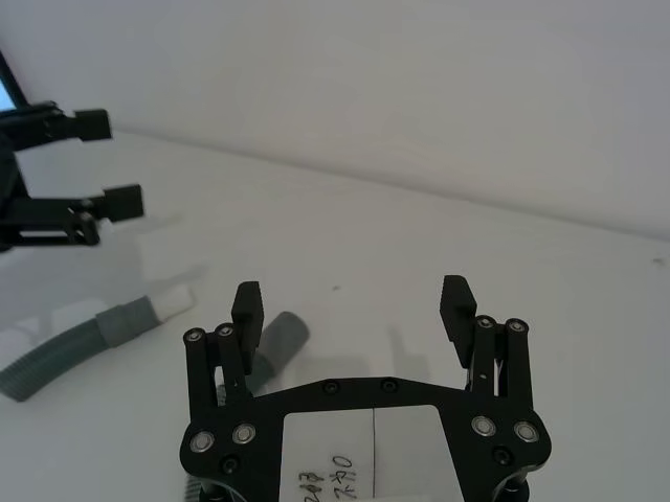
How far do you reckon pixel (98, 486) is from pixel (168, 434) (cm)? Round it. roughly 4 cm
Work out how far pixel (110, 388) is from the camera's viewpoint. Measure in cm. Round it. roughly 28 cm
How far into the scene is pixel (98, 486), counting from the camera (cm)? Round it. roughly 23 cm
Tell me the distance from the camera to pixel (168, 434). Measure in cm. Round it. roughly 26 cm
